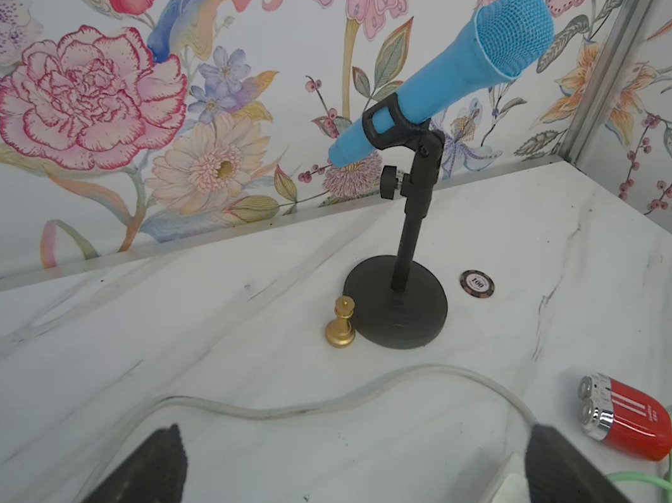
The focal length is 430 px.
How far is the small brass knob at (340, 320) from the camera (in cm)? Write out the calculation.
True size ≈ 4.8 cm
Edge pixels: (340, 297), (340, 347)
Apparent size = 347 − 297 = 50 px
Distance = focal length × true size / apparent size = 430 × 4.8 / 50 = 41.3 cm
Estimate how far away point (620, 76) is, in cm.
72.8
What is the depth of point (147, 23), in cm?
38.0
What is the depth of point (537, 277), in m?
0.522
